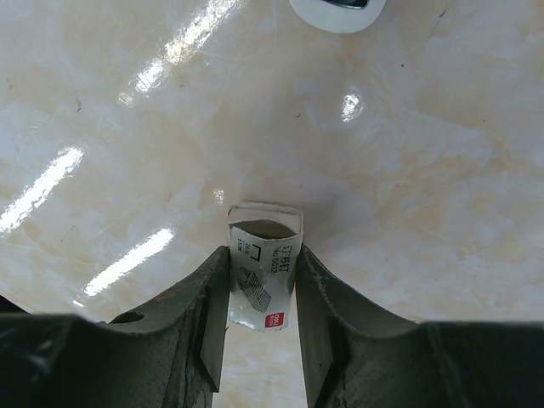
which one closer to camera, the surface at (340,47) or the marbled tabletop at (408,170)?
surface at (340,47)
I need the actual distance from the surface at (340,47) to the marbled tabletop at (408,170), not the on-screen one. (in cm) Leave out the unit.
5.5
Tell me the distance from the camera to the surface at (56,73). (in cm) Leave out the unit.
12.0
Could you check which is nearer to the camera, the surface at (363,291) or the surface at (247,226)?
surface at (247,226)
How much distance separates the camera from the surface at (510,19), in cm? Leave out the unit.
10.5
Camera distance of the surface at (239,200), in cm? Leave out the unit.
14.4
